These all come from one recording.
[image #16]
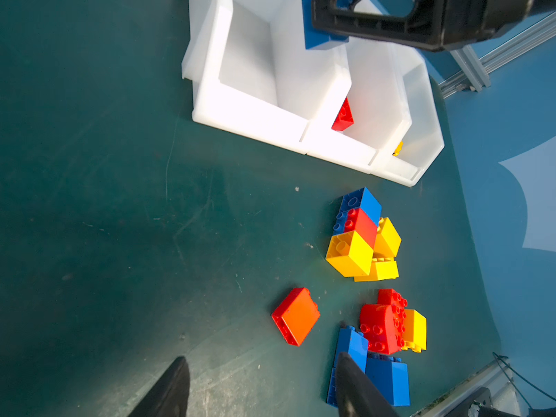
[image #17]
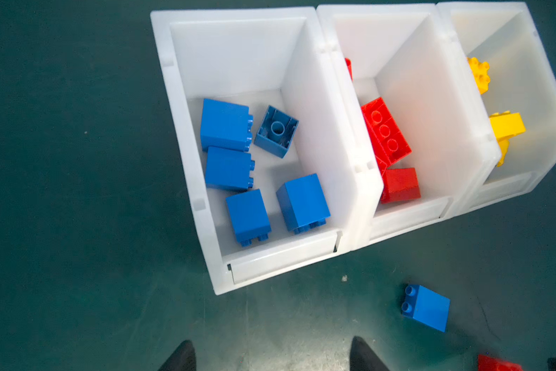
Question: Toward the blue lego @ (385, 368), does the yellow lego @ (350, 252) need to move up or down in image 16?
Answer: down

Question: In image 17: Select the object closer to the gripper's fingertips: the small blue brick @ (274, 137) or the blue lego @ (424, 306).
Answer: small blue brick

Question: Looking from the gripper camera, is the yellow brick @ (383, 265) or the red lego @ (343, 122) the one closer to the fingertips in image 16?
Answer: yellow brick

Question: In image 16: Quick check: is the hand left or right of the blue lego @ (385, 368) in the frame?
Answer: left

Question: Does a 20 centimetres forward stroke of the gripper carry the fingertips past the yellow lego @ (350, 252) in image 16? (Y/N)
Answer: Y

